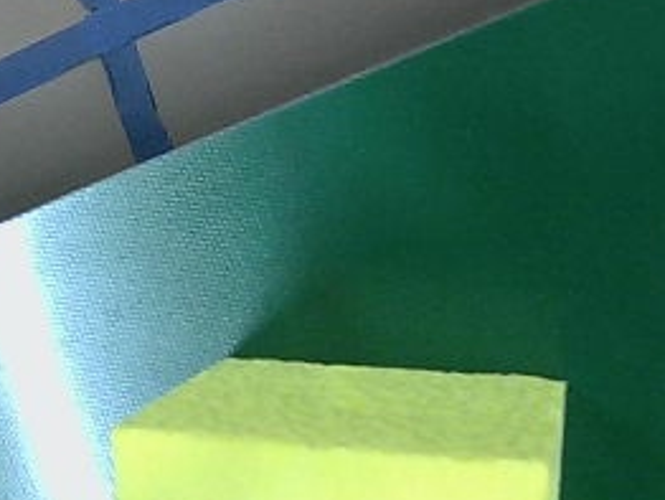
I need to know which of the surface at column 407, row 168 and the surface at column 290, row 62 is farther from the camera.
the surface at column 290, row 62

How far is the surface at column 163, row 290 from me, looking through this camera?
roughly 21.6 centimeters

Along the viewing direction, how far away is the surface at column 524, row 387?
roughly 19.5 centimeters

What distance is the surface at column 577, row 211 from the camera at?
roughly 20.1 centimeters

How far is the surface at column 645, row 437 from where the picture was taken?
roughly 20.2 centimeters

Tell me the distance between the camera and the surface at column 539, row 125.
roughly 20.1 centimeters

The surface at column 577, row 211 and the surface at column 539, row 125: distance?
roughly 1.6 centimeters

